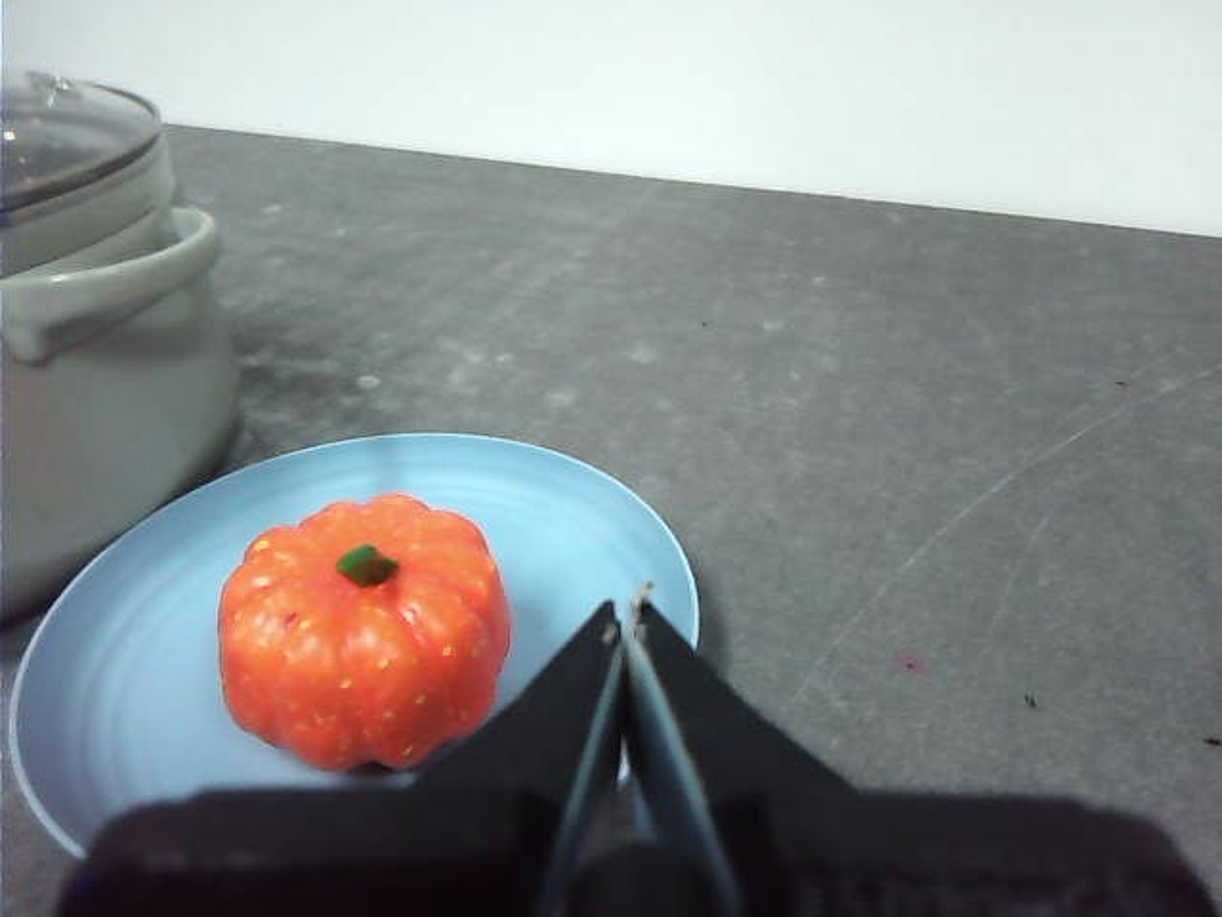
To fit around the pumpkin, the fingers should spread 75 mm.
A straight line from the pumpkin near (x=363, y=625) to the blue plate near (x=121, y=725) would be 94 mm long.
